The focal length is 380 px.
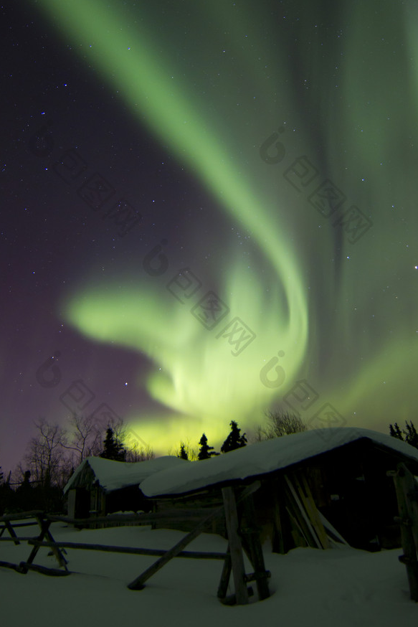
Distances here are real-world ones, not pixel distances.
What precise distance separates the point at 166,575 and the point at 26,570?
3.13 m

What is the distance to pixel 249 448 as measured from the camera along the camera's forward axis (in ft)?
46.3

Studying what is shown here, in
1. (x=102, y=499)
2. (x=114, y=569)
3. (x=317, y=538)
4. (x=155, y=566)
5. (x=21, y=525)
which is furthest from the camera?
(x=102, y=499)

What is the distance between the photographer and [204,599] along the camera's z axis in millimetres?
6368

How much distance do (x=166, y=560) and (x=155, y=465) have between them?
19902 mm

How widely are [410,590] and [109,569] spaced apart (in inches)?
281

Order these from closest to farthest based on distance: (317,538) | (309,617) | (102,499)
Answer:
(309,617) → (317,538) → (102,499)

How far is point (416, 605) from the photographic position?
531cm

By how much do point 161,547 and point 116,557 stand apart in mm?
2462

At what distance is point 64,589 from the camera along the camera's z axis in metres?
6.91

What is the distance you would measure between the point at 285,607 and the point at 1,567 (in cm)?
782

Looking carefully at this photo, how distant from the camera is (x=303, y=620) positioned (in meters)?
5.05

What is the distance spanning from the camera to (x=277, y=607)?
5.62 m

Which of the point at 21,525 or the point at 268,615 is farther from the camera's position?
the point at 21,525

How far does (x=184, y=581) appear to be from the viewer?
7988 mm

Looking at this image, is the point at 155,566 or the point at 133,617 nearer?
the point at 133,617

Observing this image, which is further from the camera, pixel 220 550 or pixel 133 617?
pixel 220 550

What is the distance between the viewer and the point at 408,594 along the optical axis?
5.76m

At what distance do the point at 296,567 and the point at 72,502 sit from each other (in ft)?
75.2

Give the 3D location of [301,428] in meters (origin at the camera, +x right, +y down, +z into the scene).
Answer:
(14.97, 19.38, 64.54)

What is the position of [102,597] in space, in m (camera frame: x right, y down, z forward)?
(-1.73, 4.62, 6.37)

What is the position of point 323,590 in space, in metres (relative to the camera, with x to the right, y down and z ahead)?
(1.79, 4.45, 6.42)

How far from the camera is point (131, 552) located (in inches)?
276
